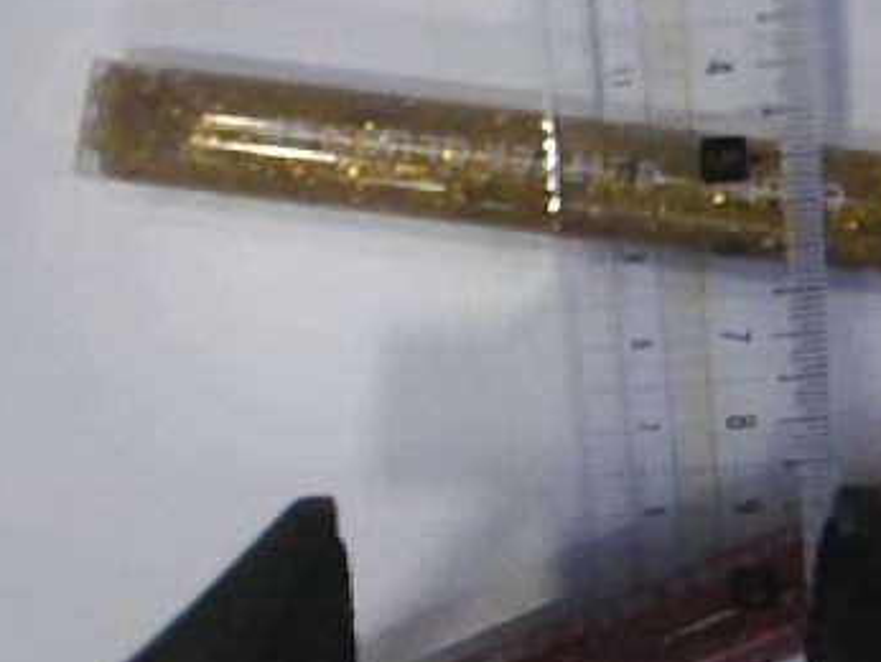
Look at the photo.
In the gripper's camera frame, the direction toward the gold glitter glue at (635, 176) is up.
The lateral offset of the gold glitter glue at (635, 176) from the gripper fingertips is 0.7 cm to the right.
Relative to the camera, the red glitter glue at (701, 630) sits at a depth of 14.9 cm.
The side-to-side move that centers the gripper on the red glitter glue at (701, 630) is 1.5 cm to the right.
In the gripper frame, the vertical correction needed to align with the red glitter glue at (701, 630) is 2.8 cm down.
The camera is separated from the gold glitter glue at (635, 176) by 14.3 cm.
